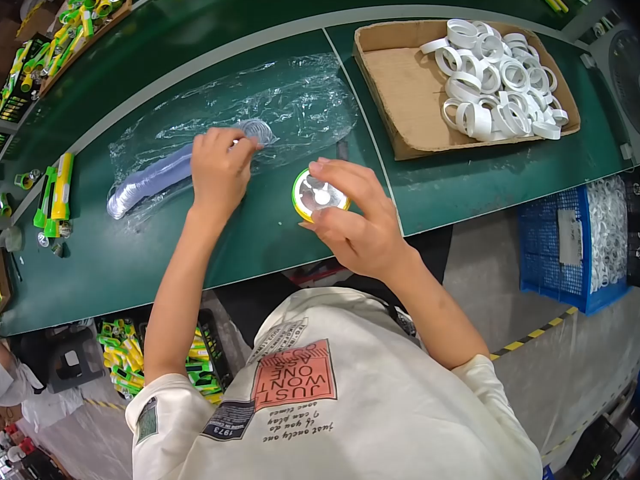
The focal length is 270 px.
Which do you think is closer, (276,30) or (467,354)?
(467,354)

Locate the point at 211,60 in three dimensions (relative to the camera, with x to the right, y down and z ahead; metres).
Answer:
(-0.191, -0.341, 0.378)

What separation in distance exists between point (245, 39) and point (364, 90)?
0.246 metres

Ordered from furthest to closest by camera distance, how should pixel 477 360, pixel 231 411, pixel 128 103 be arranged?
pixel 128 103
pixel 477 360
pixel 231 411

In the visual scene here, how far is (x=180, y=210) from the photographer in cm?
40.3

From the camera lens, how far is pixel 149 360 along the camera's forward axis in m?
0.285

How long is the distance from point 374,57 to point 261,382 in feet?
1.656

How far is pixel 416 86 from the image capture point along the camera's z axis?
1.167ft

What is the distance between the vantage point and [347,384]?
10.00 inches

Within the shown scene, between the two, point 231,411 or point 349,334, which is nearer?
point 231,411

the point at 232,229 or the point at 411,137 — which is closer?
the point at 411,137

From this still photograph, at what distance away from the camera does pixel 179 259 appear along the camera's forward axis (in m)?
0.309

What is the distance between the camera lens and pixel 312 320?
0.424 meters

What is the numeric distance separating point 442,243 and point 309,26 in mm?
520

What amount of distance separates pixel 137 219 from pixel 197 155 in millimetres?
228

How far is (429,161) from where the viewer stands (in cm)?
36.9

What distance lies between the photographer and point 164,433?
0.616 feet

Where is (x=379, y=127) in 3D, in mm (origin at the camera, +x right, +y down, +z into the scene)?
(93, -172, 373)

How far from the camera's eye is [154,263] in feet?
1.351

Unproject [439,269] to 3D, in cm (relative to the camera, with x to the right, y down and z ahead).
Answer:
(27.6, 6.5, 56.0)

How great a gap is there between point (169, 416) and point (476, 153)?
0.562m

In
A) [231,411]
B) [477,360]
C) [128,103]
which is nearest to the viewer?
[231,411]

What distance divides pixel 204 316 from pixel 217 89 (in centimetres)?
104.7
